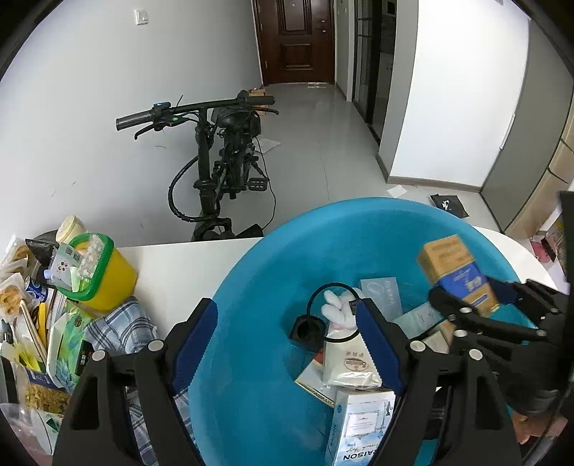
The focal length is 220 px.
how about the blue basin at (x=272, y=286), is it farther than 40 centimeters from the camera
no
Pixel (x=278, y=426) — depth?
Depth: 15.9 centimeters.
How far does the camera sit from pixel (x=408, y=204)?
Roughly 21.5 centimeters.
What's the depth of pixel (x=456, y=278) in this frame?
The depth is 14.0 centimeters.
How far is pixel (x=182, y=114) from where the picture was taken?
Its depth is about 45.6 centimeters.
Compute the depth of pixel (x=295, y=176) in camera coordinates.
About 152.7 centimeters.
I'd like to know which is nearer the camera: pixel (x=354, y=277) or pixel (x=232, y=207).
Pixel (x=354, y=277).
